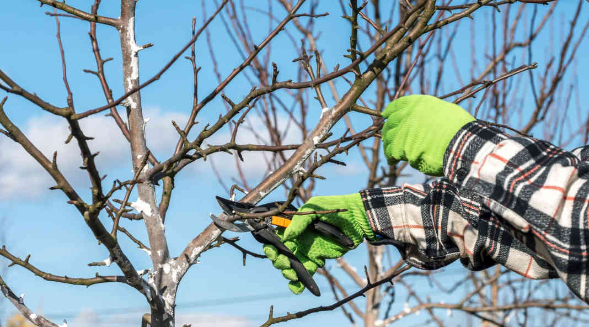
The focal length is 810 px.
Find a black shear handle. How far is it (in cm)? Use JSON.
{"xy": [292, 257], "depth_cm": 118.5}
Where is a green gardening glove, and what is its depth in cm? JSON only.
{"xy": [315, 241], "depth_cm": 121.7}
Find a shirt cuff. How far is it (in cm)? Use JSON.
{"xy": [469, 149], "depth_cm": 100.3}
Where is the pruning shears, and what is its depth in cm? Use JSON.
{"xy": [270, 234], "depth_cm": 117.9}
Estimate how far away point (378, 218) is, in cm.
120.1
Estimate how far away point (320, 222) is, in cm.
119.6
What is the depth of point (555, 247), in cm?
94.8
